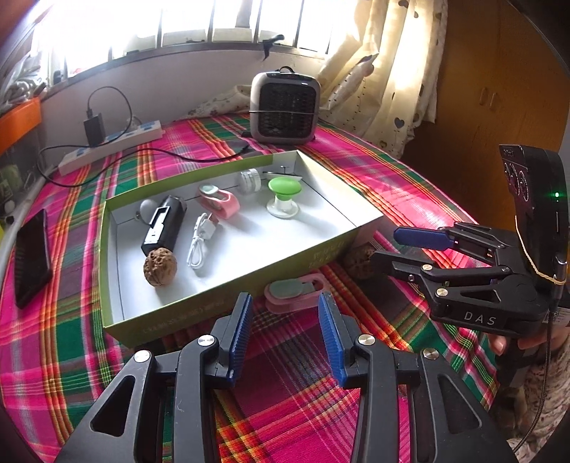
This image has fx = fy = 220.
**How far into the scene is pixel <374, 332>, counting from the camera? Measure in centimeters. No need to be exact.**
The camera is 15 centimeters from pixel <374, 332>.

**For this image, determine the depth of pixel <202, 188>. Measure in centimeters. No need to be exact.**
Depth: 21 centimeters.

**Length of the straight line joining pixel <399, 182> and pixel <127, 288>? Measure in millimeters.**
About 403 millimeters apart.

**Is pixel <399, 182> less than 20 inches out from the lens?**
Yes.

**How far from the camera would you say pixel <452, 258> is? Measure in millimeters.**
I'd say 216 millimeters.

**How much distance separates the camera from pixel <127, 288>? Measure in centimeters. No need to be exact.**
About 14 centimeters.

